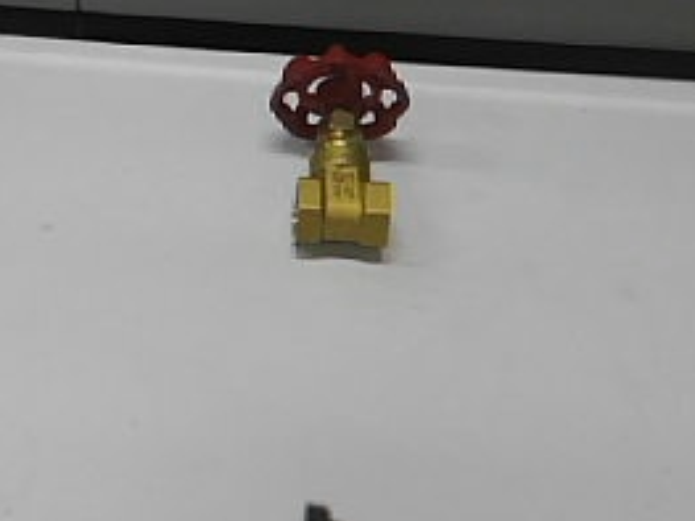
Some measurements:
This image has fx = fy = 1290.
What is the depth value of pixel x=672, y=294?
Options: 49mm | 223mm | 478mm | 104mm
478mm
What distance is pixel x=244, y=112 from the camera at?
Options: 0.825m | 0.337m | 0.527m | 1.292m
0.527m
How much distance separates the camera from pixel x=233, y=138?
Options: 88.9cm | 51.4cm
51.4cm
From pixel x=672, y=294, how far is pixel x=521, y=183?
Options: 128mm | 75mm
75mm
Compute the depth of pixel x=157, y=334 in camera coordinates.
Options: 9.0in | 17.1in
17.1in
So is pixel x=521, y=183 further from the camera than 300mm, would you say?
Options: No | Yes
Yes
